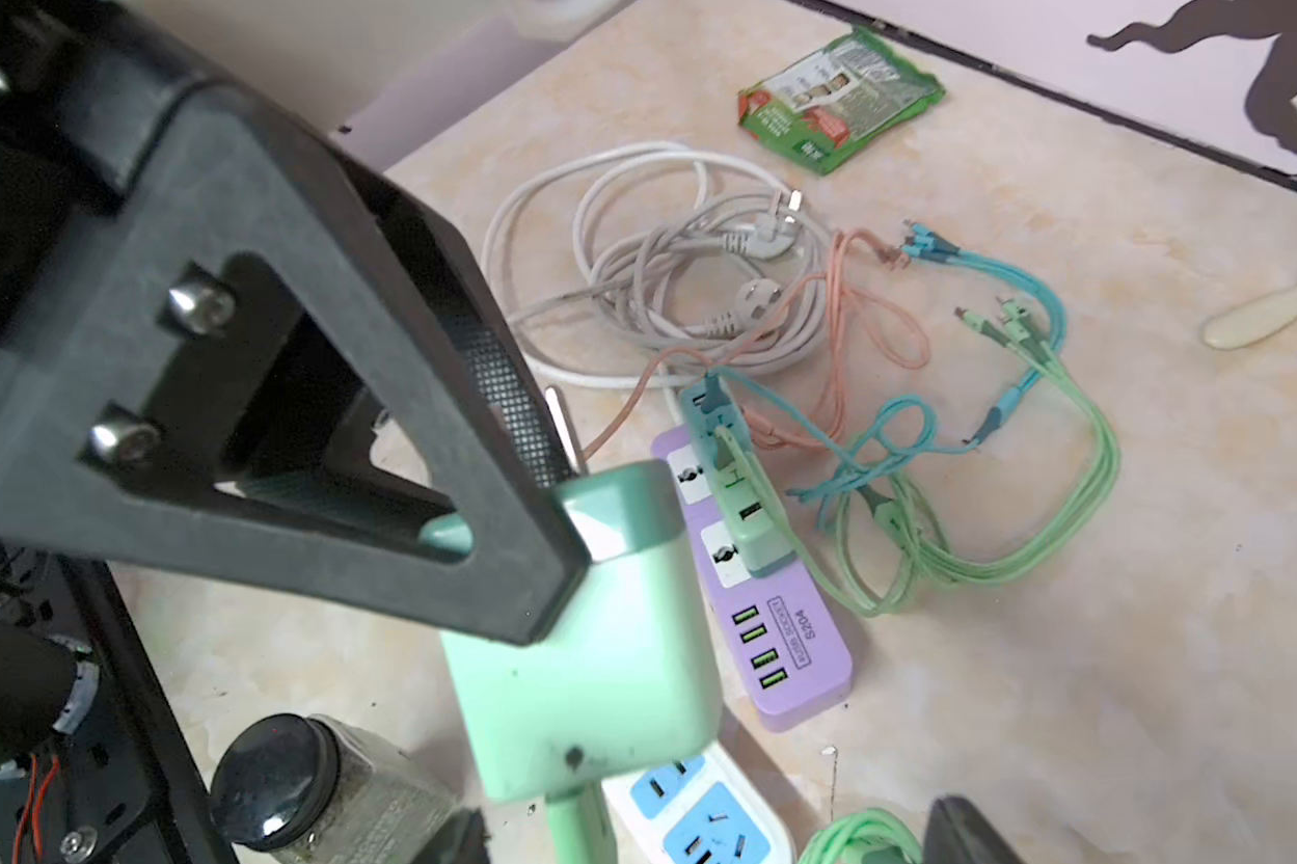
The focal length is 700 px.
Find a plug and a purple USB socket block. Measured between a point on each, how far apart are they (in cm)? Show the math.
Plug: at (590, 647), depth ≈ 10.9 cm
Purple USB socket block: at (774, 626), depth ≈ 33.4 cm
Difference across the image ≈ 7.3 cm
Depth difference = 33.4 − 10.9 = 22.5 cm
Distance = √(difference across the image² + depth difference²) = √(7.3² + 22.5²) = 23.7 cm
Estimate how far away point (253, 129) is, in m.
0.09
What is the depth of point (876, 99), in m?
0.56
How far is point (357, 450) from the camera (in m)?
0.15
